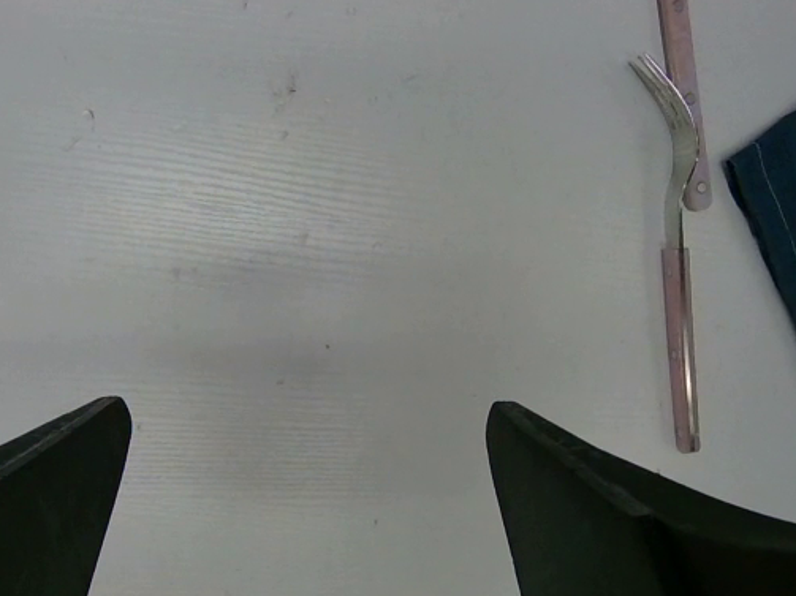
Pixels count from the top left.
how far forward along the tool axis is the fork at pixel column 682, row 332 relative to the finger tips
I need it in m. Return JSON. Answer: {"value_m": 0.137}
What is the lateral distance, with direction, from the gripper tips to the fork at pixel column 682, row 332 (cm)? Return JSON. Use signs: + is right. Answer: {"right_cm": 19.8}
